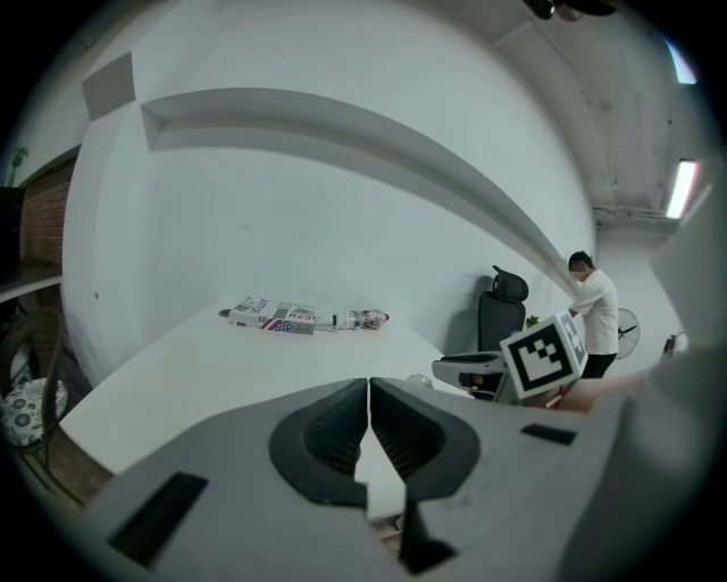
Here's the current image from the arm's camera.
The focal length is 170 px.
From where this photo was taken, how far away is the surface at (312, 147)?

Approx. 0.509m

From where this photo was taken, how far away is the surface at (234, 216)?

Approx. 0.493m

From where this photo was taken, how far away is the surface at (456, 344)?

Approx. 0.932m

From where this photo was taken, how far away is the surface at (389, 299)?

Approx. 0.732m

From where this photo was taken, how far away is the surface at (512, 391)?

Approx. 0.136m

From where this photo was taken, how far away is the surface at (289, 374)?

Approx. 0.310m

